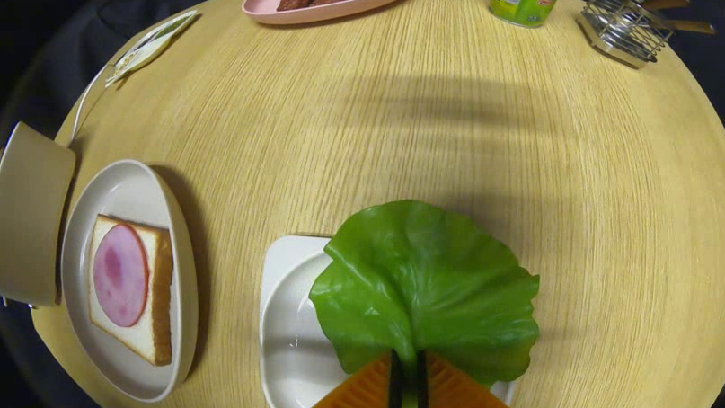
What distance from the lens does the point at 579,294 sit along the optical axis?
12.9 centimetres

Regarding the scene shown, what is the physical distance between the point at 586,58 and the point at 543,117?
0.137 m

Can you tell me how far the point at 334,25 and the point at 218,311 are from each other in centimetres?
30.1

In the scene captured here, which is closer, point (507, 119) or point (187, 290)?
point (187, 290)

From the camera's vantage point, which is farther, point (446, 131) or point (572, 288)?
point (446, 131)

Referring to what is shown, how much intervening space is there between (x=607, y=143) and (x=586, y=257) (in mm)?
106

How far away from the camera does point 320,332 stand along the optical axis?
0.146 metres

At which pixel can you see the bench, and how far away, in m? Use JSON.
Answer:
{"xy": [457, 127], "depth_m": 0.179}

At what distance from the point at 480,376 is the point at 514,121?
0.597 ft

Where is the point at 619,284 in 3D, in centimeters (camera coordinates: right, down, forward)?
(15.8, 5.3, 12.5)

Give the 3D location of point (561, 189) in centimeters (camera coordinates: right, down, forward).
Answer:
(12.2, -1.4, 15.3)

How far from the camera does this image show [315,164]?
184mm

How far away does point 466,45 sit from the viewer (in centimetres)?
21.2

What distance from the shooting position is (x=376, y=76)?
0.676 ft

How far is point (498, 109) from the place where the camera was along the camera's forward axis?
0.592ft

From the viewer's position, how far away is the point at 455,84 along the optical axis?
194 millimetres

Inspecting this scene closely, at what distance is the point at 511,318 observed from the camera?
11.8cm
